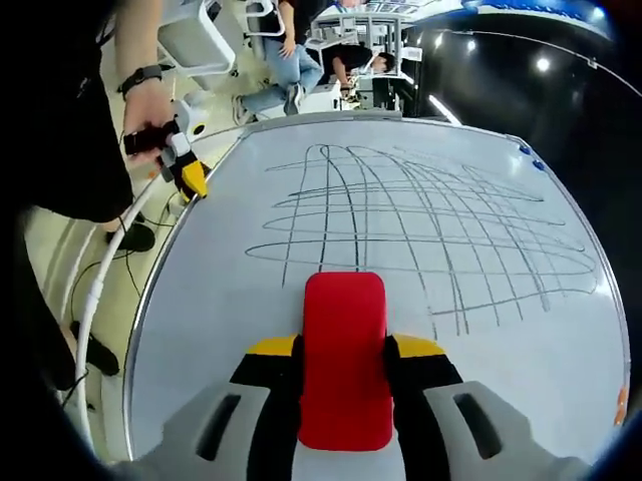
Q: Tell me how far into the scene the red eraser at pixel (344, 330) sits, measured from the camera. (in cm) Just the number.
A: 12.0
Q: Range to the whiteboard at pixel (221, 290) (cm)? Just the number.
A: 15.6
Q: is point (255, 340) more distant from the lens than point (388, 177)
(Y/N)
A: N
Q: Of the two, point (441, 168) and point (480, 245), which one is farther back?
A: point (441, 168)
Q: Which lies at the greater depth: point (427, 90) or point (267, 198)?
A: point (427, 90)
Q: How far away from the viewer does point (175, 243) sit (cm)? Just the number.
A: 19.6
